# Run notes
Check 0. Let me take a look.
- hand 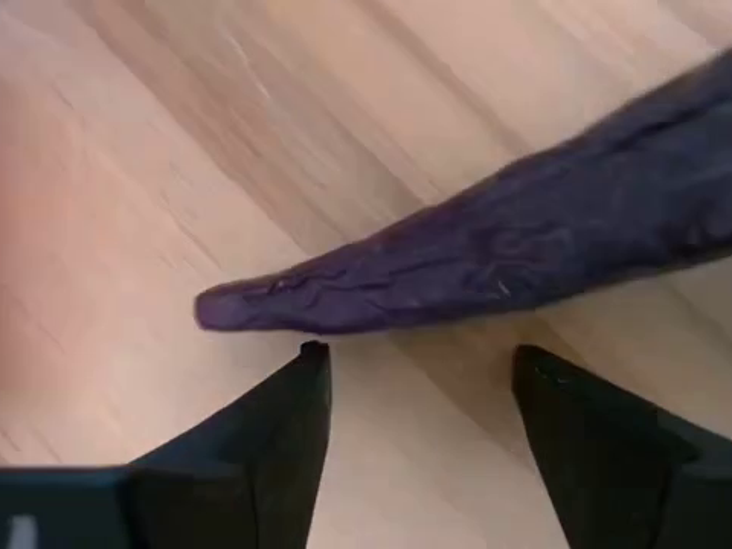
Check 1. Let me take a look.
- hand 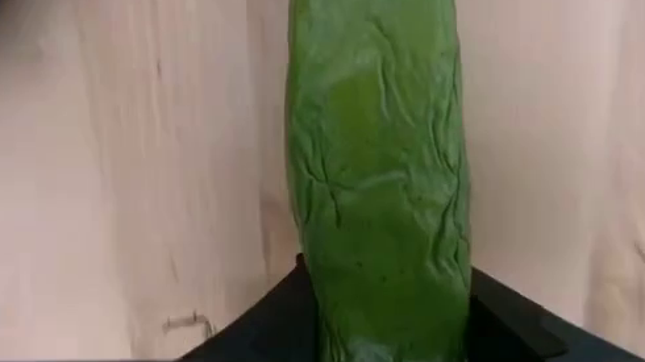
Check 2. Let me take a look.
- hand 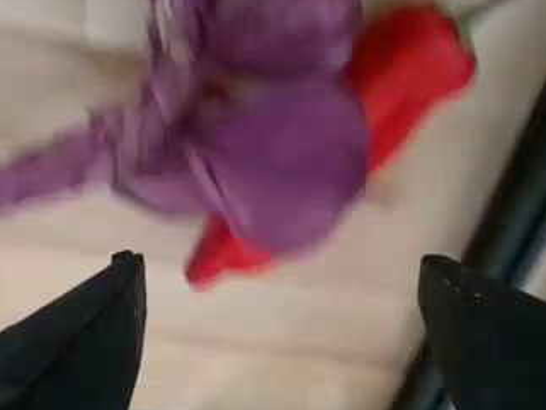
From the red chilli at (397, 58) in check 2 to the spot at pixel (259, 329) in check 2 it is 5.7 in.
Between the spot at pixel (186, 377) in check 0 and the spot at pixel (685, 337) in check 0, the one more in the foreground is the spot at pixel (685, 337) in check 0.
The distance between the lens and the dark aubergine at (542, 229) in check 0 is 3.3 in.
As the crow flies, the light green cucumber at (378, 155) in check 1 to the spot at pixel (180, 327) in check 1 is 3.6 in.
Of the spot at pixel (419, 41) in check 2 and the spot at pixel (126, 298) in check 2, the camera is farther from the spot at pixel (419, 41) in check 2.
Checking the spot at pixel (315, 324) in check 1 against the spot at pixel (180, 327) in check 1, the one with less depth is the spot at pixel (315, 324) in check 1.
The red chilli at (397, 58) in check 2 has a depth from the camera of 6.6 in.
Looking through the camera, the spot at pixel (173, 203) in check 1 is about 4.9 in away.
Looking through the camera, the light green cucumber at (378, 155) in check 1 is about 3.0 in away.
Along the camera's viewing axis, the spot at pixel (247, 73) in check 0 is 4.4 in out.
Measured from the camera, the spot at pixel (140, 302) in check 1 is 5.2 in away.
